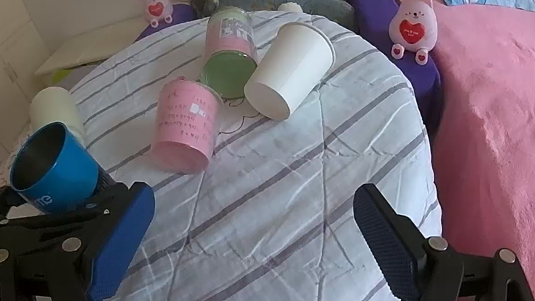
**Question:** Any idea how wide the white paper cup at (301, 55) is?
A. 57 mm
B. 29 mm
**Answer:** A.

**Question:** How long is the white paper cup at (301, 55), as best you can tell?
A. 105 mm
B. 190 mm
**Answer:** A.

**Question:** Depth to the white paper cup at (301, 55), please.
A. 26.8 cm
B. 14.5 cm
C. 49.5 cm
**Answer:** A.

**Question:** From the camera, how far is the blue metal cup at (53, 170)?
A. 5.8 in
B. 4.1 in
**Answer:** A.

